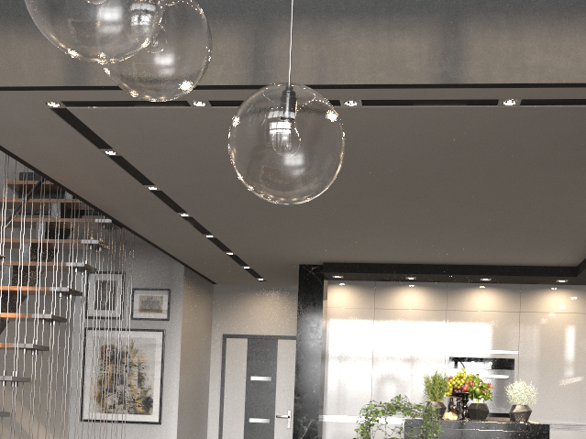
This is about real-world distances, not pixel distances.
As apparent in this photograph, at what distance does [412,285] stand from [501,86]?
186 inches

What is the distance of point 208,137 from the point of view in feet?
15.0

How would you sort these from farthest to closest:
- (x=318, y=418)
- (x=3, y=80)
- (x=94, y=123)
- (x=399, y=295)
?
1. (x=399, y=295)
2. (x=318, y=418)
3. (x=94, y=123)
4. (x=3, y=80)

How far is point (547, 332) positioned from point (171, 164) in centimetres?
456

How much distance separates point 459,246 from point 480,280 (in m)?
1.18

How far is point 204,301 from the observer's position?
930 centimetres

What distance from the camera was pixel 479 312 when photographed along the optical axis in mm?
8065

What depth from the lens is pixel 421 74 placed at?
3.73 meters

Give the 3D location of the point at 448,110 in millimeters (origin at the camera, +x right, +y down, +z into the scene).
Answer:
(751, -514, 3996)

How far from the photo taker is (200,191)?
565 cm

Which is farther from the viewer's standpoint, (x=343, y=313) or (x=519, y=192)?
(x=343, y=313)

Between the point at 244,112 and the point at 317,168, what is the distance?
18 centimetres

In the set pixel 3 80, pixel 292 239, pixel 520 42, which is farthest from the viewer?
pixel 292 239

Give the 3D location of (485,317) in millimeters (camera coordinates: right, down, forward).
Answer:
(1955, 977, 8044)

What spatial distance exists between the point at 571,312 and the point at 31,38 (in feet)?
19.1

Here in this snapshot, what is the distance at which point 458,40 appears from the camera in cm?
374

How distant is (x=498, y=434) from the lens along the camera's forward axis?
4782mm

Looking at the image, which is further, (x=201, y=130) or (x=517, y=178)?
(x=517, y=178)

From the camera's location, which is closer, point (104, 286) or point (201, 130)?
point (201, 130)

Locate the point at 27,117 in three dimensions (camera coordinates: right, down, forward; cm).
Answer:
(-137, -51, 443)

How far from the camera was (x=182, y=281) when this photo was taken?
8500 mm

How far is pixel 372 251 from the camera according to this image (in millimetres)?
7354

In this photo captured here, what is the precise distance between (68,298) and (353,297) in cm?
327
